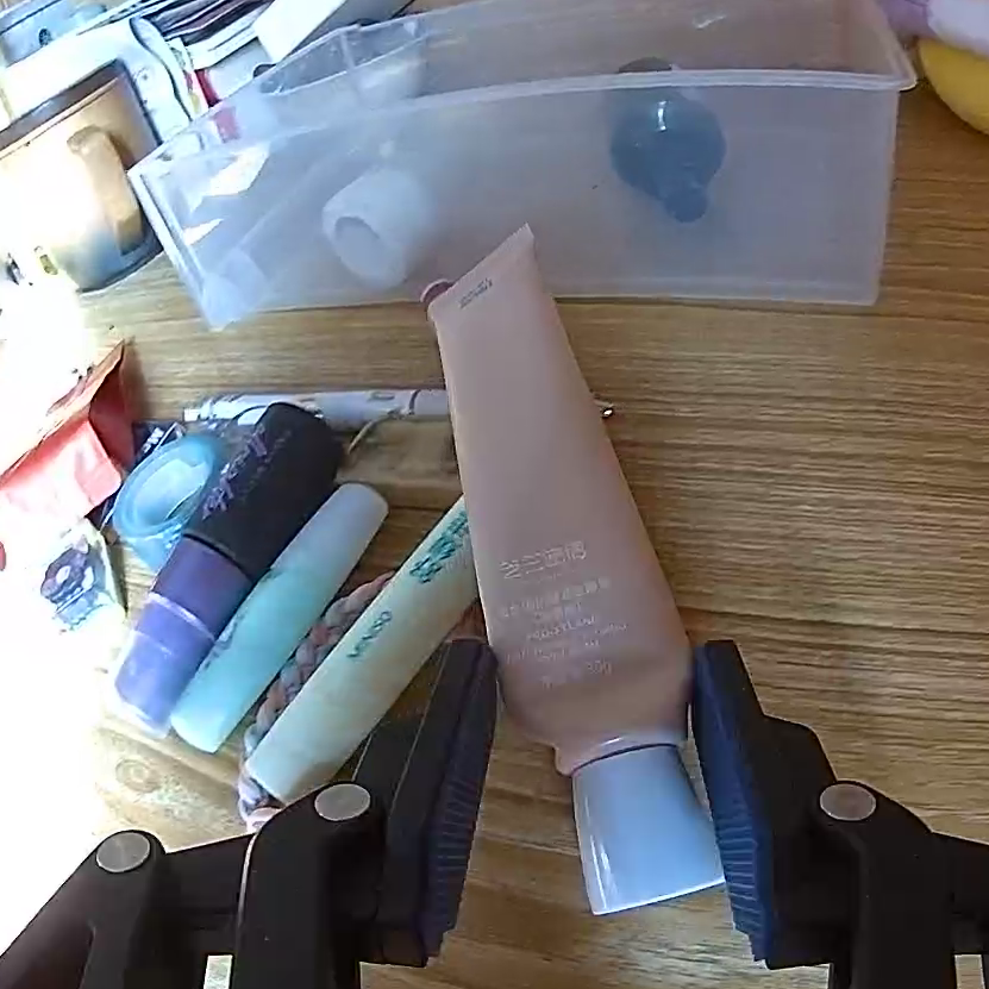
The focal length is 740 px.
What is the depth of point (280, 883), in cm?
6.1
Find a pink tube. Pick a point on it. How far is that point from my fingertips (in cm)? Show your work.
Where the fingertips would meet: pixel (592, 685), depth ≈ 12.9 cm
Pink tube: pixel (576, 598), depth ≈ 12.3 cm
Forward = object depth − fingertip depth = 12.3 − 12.9 = -0.6 cm
Right of the fingertips ≈ -0.3 cm
Down from the fingertips ≈ -1.7 cm
Distance = √(forward² + right² + down²) = √((-0.6)² + (-0.3)² + (-1.7)²) = 1.8 cm
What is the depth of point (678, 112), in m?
0.171
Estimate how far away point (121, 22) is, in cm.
28.3
